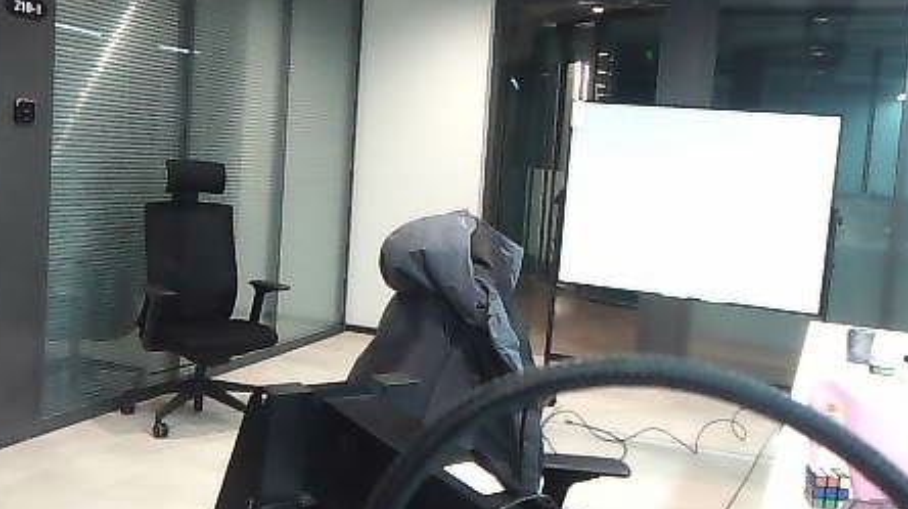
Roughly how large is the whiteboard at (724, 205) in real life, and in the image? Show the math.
Real size: about 80.6 cm
Edges: (568, 192), (831, 215)
Size in the image = sqrt((831 - 568)^2 + (215 - 192)^2) = 264 px
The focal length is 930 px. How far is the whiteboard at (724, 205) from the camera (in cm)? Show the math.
Depth = focal length * real size / size in the image = 930 * 80.6 / 264 = 283.9 cm
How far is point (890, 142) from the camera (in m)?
4.07
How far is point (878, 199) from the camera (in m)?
4.05
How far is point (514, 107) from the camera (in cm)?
501.8
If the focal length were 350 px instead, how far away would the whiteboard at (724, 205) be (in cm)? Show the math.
Depth = focal length * real size / size in the image = 350 * 80.6 / 264 = 106.9 cm
